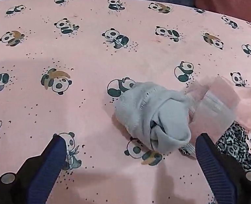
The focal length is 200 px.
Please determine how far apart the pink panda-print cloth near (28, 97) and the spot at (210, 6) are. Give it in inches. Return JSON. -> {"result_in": 23.0}
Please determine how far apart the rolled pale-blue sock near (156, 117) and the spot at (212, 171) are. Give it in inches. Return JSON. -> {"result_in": 2.6}
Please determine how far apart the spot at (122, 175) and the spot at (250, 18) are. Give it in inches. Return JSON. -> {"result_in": 19.5}
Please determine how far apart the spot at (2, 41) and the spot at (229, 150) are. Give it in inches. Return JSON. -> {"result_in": 11.7}
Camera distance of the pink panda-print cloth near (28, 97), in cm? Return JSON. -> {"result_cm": 19.1}
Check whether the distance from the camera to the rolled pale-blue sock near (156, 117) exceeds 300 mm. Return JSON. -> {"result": false}
